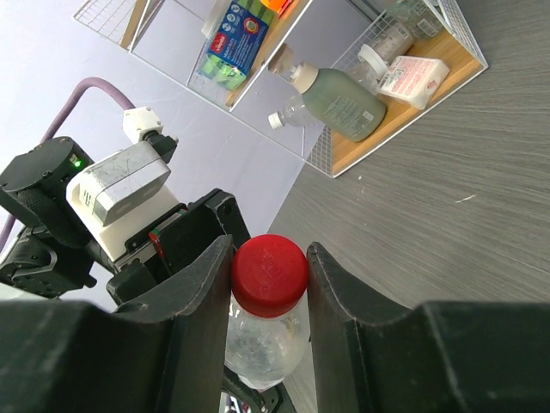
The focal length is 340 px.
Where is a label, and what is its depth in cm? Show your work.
Pixel: (237, 40)
Edges: (220, 27), (260, 47)
Size in pixels = √((260 - 220)² + (47 - 27)²) = 45 px
Actual size ≈ 6.2 cm
Depth = focal length · actual size / size in pixels = 340 · 6.2 / 45 = 46.8 cm
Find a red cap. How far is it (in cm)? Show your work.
Pixel: (270, 277)
Edges: (269, 235), (269, 317)
Size in pixels = 317 - 235 = 82 px
Actual size ≈ 3.1 cm
Depth = focal length · actual size / size in pixels = 340 · 3.1 / 82 = 12.9 cm
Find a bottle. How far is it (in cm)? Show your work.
Pixel: (333, 96)
Edges: (294, 68), (375, 129)
Size in pixels = √((375 - 294)² + (129 - 68)²) = 101 px
Actual size ≈ 17.1 cm
Depth = focal length · actual size / size in pixels = 340 · 17.1 / 101 = 57.6 cm
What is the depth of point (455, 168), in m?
0.425
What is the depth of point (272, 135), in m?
0.801
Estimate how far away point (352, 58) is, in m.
0.637
